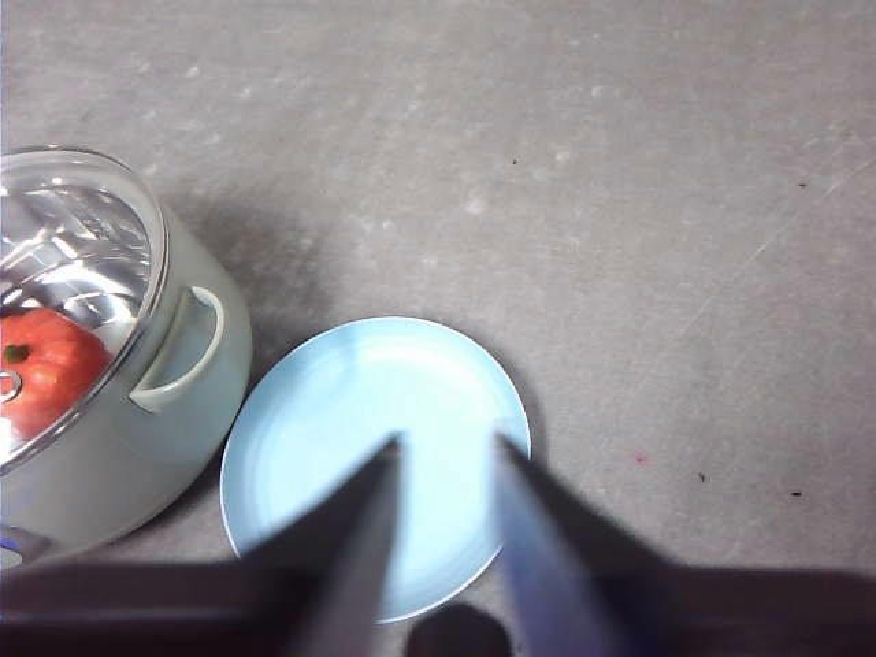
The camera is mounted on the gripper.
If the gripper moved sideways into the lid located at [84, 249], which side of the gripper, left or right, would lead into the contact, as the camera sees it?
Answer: Left
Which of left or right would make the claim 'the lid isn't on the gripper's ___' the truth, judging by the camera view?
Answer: Right
